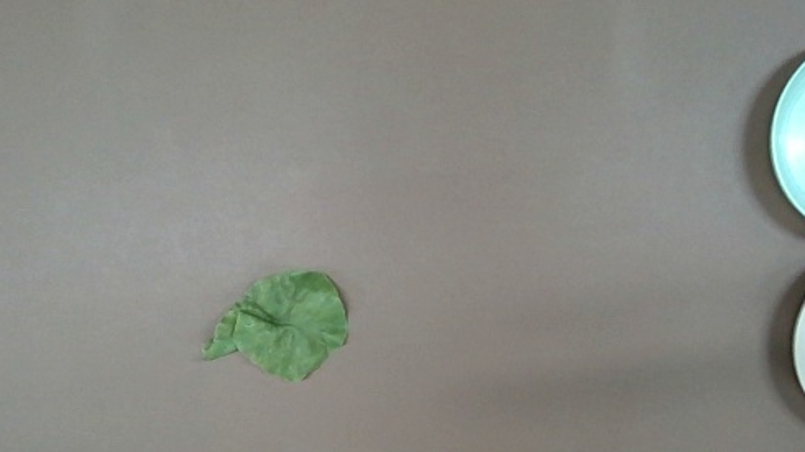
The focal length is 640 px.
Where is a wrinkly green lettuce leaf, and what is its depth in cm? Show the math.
Pixel: (285, 324)
Opposite edges: (230, 307), (345, 337)
Size in pixels = sqrt((345 - 230)^2 + (337 - 307)^2) = 119 px
True size: about 11.8 cm
Depth = focal length * true size / size in pixels = 640 * 11.8 / 119 = 63.5 cm
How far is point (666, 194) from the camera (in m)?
0.630
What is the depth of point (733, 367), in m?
0.641
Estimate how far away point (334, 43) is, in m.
0.621
